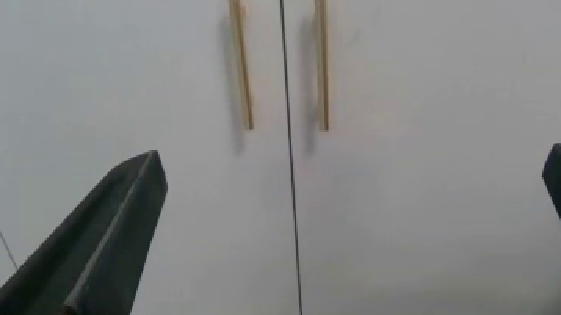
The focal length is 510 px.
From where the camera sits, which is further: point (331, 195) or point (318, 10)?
point (331, 195)

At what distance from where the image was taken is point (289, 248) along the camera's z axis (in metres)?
0.69

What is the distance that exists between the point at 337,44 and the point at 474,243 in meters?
0.32

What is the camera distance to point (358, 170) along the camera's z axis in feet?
1.98

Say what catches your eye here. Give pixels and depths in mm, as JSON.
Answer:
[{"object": "white cabinet doors", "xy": [478, 88], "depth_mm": 534}]

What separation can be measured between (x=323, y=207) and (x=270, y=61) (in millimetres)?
200

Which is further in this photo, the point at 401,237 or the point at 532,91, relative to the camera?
the point at 401,237

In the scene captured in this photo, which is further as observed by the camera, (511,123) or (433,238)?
(433,238)

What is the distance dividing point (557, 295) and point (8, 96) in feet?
2.46

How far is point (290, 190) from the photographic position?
0.63 m

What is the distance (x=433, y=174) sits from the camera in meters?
0.60

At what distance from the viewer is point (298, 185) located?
2.054ft

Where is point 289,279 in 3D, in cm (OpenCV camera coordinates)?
(1.2, 17.3, 71.7)

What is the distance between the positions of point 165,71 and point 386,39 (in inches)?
9.28

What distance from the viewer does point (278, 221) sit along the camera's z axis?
2.169ft

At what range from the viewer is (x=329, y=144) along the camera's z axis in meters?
0.59

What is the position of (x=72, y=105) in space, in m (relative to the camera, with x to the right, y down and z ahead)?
(-0.234, -0.058, 0.599)

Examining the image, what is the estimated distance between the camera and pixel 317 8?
0.49 m
